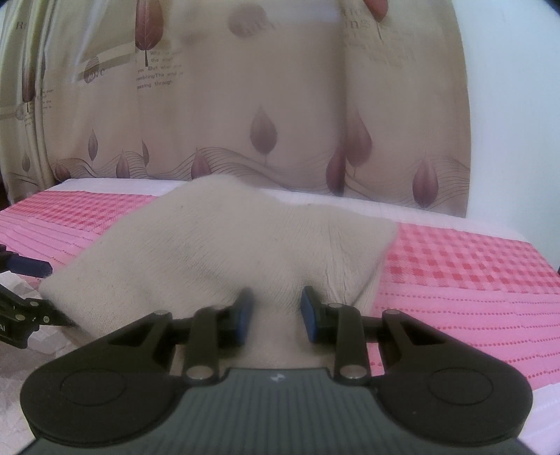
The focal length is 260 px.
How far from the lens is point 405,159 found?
15.45 inches

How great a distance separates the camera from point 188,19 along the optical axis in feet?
1.22

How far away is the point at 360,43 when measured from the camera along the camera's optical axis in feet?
0.98

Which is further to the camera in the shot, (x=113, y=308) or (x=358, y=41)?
(x=358, y=41)

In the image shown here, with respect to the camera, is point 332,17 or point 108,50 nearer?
point 332,17

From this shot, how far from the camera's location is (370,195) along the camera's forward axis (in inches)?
16.95

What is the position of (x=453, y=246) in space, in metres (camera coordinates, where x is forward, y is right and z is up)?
(0.289, 0.236, -0.024)

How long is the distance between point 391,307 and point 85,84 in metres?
0.82

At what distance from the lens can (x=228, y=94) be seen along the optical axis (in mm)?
440

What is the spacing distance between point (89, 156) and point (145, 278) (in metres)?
0.69

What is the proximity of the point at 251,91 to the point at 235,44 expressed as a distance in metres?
0.10

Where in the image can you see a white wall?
(515, 123)

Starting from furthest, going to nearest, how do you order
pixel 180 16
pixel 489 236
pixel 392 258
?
1. pixel 180 16
2. pixel 489 236
3. pixel 392 258

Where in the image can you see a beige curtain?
[262, 104]

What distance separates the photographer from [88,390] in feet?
0.13

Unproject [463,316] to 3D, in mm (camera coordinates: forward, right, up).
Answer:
(177, 165, -77)

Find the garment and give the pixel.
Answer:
[216, 252]

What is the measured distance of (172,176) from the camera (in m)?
0.53

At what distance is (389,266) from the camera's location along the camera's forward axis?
0.26 metres

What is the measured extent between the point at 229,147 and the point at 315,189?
185 millimetres
